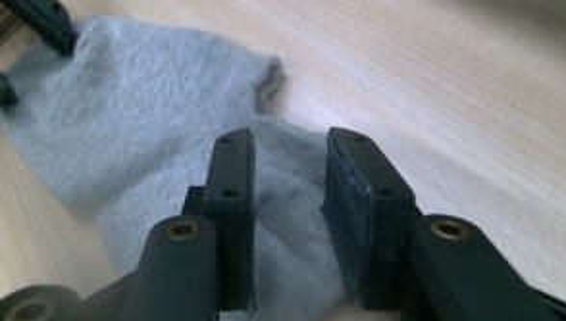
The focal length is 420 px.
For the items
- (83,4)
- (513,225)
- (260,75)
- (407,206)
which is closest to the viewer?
(407,206)

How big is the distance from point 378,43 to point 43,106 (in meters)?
0.127

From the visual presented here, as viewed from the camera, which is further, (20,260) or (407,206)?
(20,260)

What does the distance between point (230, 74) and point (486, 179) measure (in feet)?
0.249

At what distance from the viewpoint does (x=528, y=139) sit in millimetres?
106

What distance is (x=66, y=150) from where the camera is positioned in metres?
0.146

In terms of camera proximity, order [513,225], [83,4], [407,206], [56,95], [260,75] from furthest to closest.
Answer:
[83,4]
[56,95]
[260,75]
[513,225]
[407,206]

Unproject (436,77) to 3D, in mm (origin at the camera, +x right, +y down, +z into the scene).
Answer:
(43, -23, 119)

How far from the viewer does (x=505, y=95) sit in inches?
4.40

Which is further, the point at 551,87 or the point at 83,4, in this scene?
the point at 83,4

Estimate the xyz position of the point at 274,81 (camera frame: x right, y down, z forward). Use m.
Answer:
(-0.003, -0.025, 0.132)

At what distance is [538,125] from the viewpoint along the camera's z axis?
106 millimetres

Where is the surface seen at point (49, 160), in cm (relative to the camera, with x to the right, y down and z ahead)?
(-8.6, 0.0, 14.7)

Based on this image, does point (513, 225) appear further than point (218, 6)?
No

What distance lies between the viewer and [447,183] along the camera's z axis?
107 millimetres

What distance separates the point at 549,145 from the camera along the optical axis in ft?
0.340

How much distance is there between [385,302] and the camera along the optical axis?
7.7cm

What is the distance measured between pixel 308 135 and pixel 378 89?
33mm

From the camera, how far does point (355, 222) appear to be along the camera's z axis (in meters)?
0.079

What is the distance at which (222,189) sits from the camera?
0.238 feet

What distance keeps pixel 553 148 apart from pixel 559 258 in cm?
2.6

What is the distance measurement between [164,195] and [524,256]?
3.44 inches

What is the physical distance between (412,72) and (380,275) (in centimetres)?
6.9
